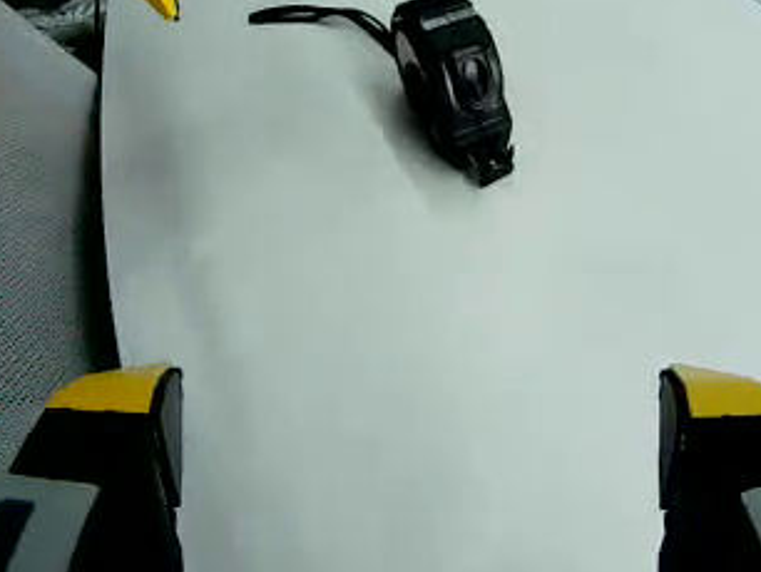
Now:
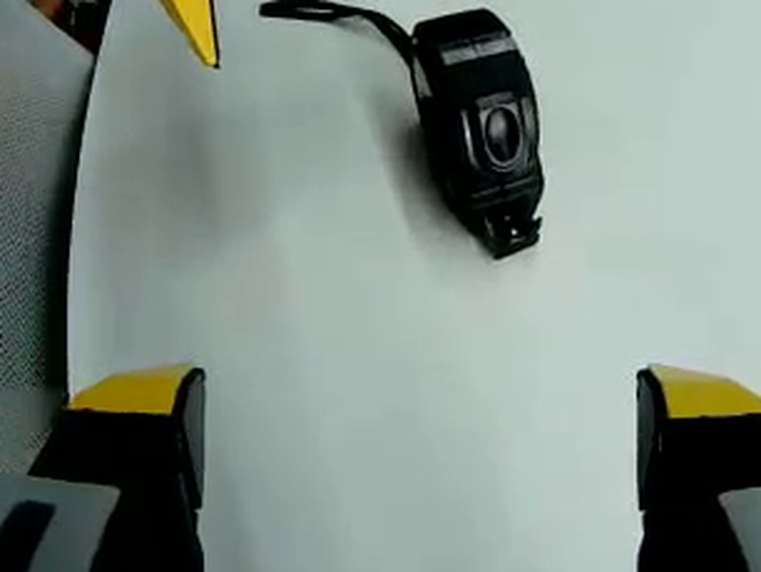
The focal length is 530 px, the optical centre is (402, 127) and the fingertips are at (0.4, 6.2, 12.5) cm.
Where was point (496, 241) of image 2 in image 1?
[479, 172]
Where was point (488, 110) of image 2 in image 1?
[463, 60]
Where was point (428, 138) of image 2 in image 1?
[413, 99]
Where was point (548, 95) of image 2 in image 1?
[507, 59]
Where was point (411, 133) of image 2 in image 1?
[398, 101]
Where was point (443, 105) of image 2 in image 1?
[426, 65]
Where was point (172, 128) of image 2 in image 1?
[179, 123]
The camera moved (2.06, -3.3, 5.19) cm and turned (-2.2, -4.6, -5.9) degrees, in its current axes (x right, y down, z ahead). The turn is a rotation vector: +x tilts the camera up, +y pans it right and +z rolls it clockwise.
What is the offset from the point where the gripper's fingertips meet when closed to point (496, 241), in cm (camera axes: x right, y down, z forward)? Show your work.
Same point in image 1: (479, 172)
Lens distortion: small
Without the rotation = (479, 172) rotated by (2.2, 4.6, 5.9) degrees = (519, 162)
Shift in y = 162 - 241 = -79 px
Pixels from centre = 162 - 127 = 35 px
Depth = (focal length × move down - pixels from centre × move ahead) / shift = (530 × (-3.3) - 35 × 5.19) / (-79) = (-1749 - 181.65) / (-79) = -1930.65 / (-79) = 24.4 cm
Right of the camera ≈ 4.5 cm
Down from the camera ≈ 5.4 cm
Offset = (right, down, depth) - fingertips = (4.5, 5.4, 24.4) - (0.4, 6.2, 12.5) = (4.1, -0.8, 11.9) cm
Would closing now pinch that exact spot? no
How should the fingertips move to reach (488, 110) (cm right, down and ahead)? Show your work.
Same point in image 1: (463, 60)
Lens distortion: small
Without the rotation = (463, 60) rotated by (2.2, 4.6, 5.9) degrees = (515, 47)
Shift in y = 47 - 110 = -63 px
Pixels from centre = 47 - 127 = -80 px
Depth = (focal length × move down - pixels from centre × move ahead) / shift = (530 × (-3.3) - (-80) × 5.19) / (-63) = (-1749 - (-415.2)) / (-63) = -1333.8 / (-63) = 21.2 cm
Right of the camera = (x - centre x) × depth / focal length = (488 - 402) × 21.2 / 530 = 3.4 cm
Down from the camera = (y - centre y) × depth / focal length = (110 - 127) × 21.2 / 530 = -0.7 cm
Offset = (right, down, depth) - fingertips = (3.4, -0.7, 21.2) - (0.4, 6.2, 12.5) = (3.0, -6.9, 8.7) cm
Would closing now pinch that exact spot? no
